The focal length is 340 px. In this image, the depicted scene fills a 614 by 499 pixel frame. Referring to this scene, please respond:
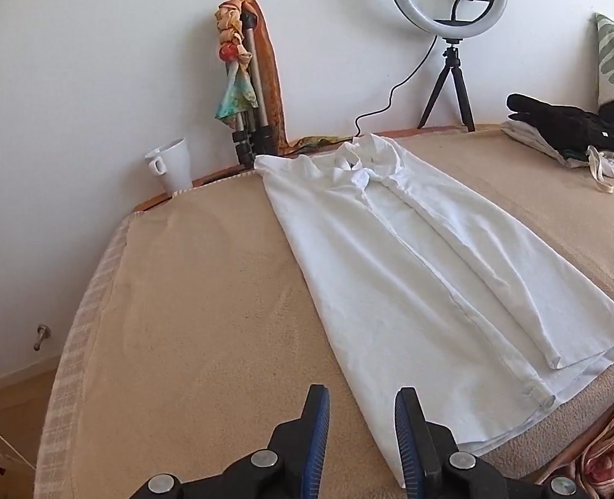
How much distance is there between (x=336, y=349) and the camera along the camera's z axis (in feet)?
0.735

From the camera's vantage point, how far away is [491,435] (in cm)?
14.5

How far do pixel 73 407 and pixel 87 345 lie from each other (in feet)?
0.263

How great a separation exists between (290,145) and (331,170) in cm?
24.3

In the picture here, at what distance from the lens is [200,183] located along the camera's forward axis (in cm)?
65.2

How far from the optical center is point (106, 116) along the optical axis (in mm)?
566

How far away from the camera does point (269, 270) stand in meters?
0.327

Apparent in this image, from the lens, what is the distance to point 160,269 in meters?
0.384

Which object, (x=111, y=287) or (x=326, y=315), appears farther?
(x=111, y=287)

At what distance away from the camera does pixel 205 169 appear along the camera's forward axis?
680 mm

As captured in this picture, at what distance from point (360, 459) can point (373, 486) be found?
1.8 cm

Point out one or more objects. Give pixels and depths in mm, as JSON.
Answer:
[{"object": "coloured scarf", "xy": [247, 88], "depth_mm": 552}, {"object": "white mug", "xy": [170, 163], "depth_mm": 581}, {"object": "white shirt", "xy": [425, 276], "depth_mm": 267}, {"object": "beige-covered table", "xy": [198, 320], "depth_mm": 288}]

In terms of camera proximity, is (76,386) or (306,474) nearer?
(306,474)

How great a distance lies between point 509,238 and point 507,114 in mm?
640

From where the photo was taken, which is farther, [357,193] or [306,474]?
[357,193]

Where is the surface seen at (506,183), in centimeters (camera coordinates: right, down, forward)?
(26.3, -9.9, 39.8)

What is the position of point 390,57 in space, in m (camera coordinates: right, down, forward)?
(0.157, -0.413, 0.622)

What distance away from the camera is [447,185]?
0.399 metres
